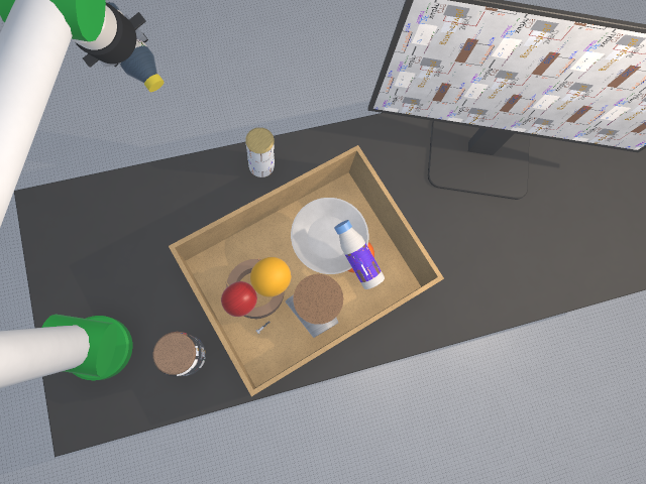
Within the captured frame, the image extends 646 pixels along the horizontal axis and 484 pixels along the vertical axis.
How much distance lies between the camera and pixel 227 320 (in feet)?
3.393

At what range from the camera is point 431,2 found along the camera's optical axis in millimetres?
711

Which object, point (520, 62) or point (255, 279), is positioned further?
point (255, 279)

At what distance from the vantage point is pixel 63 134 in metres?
1.733

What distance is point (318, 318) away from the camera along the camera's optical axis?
0.974 meters

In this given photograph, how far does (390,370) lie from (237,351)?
0.750 metres

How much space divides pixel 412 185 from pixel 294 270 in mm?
315

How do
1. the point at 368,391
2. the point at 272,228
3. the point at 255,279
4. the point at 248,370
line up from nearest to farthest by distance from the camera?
the point at 255,279
the point at 248,370
the point at 272,228
the point at 368,391

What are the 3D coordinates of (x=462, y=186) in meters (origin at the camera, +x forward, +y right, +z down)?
(1.136, 0.299, -0.120)

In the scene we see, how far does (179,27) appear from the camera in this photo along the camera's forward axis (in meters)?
1.860

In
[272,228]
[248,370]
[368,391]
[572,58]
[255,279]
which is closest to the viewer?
[572,58]

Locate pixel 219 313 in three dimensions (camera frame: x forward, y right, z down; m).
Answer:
(1.036, -0.202, 0.139)

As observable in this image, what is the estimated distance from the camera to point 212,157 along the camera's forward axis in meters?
1.113

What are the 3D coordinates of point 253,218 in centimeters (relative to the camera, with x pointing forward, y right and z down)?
(104.7, -13.6, -4.7)

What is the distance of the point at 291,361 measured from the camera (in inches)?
40.41

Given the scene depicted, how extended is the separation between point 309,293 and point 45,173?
1.165m

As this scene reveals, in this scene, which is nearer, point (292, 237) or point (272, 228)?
point (292, 237)

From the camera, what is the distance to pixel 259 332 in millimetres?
1026

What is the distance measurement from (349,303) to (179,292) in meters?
0.337

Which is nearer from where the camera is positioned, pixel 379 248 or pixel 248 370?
pixel 248 370

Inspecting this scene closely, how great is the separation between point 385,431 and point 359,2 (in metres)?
1.492

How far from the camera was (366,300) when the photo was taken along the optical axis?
1.067m

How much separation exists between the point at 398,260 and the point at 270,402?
2.425 ft
